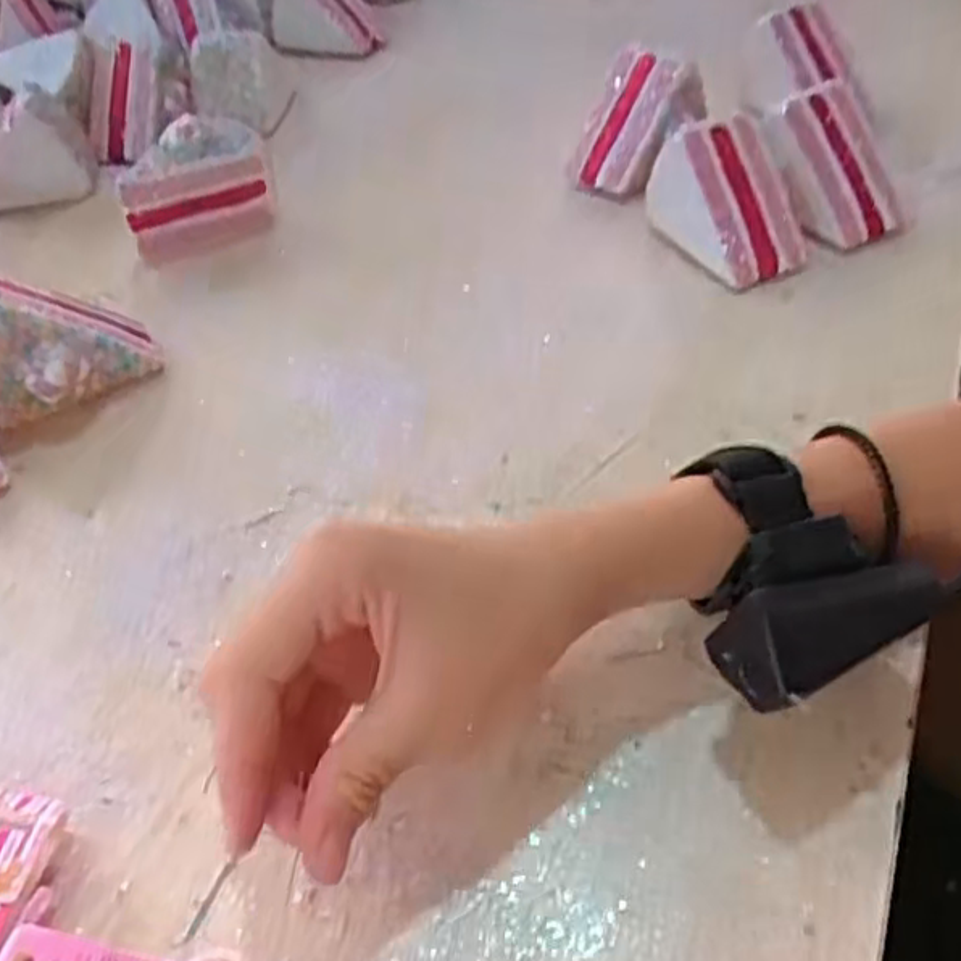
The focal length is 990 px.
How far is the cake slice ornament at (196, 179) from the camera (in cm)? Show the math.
Endpoints: (120, 205), (269, 155)
Actual size ≈ 9.2 cm
Apparent size = sqrt((269 - 120)^2 + (205 - 155)^2) = 157 px
Depth = focal length * actual size / apparent size = 990 * 9.2 / 157 = 58.0 cm
